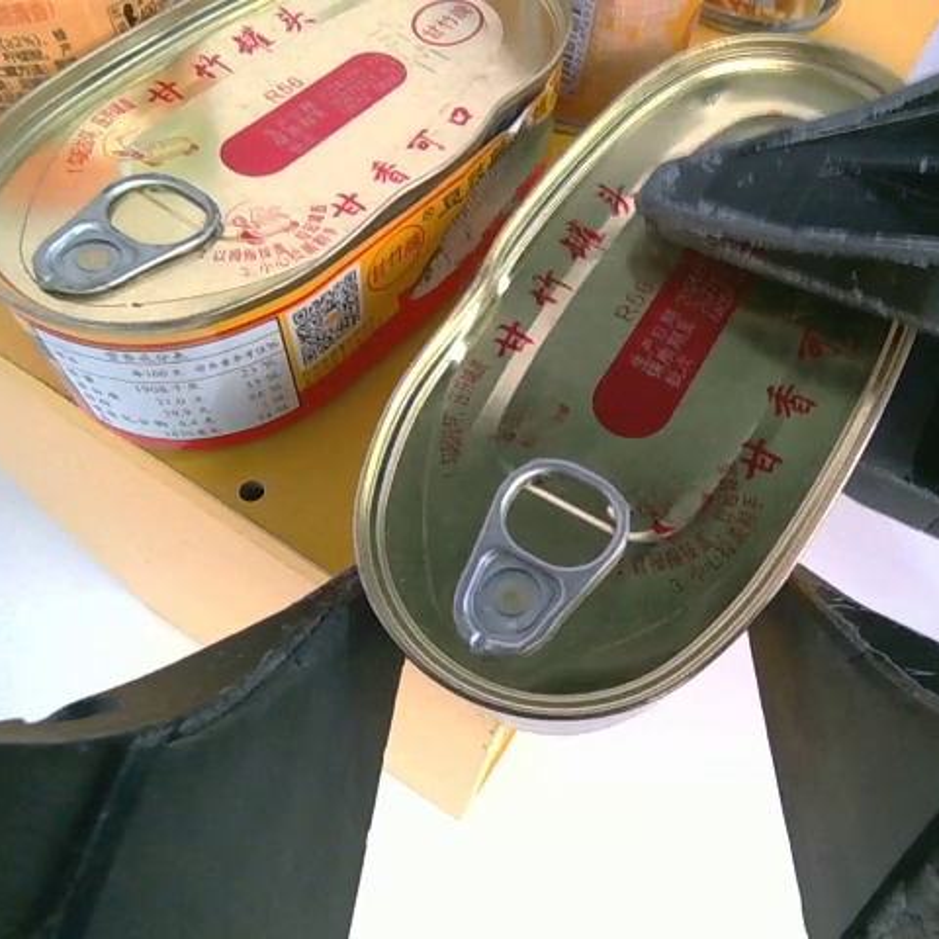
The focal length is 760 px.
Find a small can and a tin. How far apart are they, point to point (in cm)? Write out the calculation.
Small can: pixel (621, 38), depth ≈ 20.4 cm
Tin: pixel (611, 454), depth ≈ 13.0 cm
Gap across the image ≈ 11.4 cm
Depth gap = 20.4 - 13.0 = 7.4 cm
Distance = √(gap across the image² + depth gap²) = √(11.4² + 7.4²) = 13.6 cm
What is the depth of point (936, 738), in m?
0.07
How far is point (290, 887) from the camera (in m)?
0.09
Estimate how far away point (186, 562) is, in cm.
23.5
